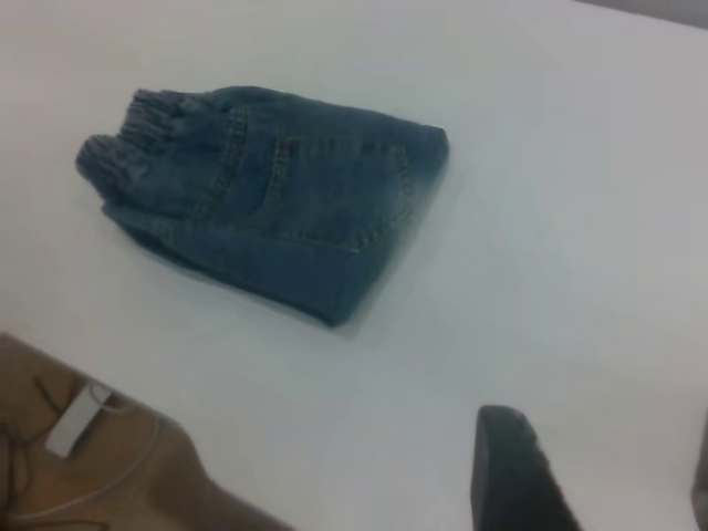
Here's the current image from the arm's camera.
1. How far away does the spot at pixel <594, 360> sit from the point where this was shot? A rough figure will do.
47cm.
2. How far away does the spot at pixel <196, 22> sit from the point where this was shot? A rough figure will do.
72cm.
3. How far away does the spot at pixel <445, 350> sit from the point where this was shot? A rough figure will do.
49cm.
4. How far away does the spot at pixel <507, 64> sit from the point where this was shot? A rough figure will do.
64cm.
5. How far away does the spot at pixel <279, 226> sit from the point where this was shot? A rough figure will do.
51cm.
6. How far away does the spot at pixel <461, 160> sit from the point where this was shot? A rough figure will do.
58cm.
